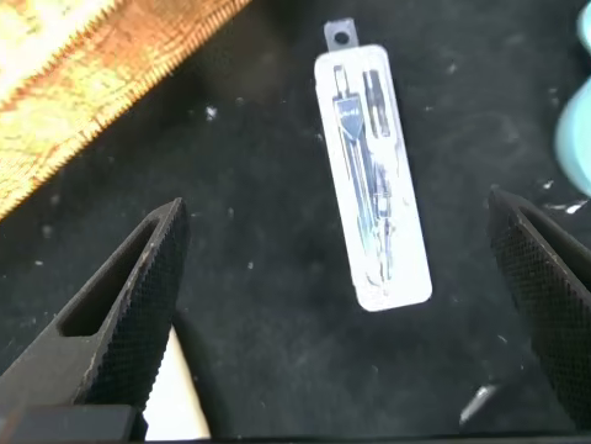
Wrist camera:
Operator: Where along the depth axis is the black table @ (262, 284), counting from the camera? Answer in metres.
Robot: About 0.202 m.
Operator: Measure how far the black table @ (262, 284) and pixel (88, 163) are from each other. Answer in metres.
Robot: About 0.108 m.
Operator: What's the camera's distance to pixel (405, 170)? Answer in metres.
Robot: About 0.197 m.
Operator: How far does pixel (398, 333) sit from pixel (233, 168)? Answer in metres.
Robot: About 0.118 m.
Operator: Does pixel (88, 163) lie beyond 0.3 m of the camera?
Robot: No.
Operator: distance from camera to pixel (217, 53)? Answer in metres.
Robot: About 0.202 m.
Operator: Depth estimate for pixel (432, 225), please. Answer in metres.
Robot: About 0.202 m.
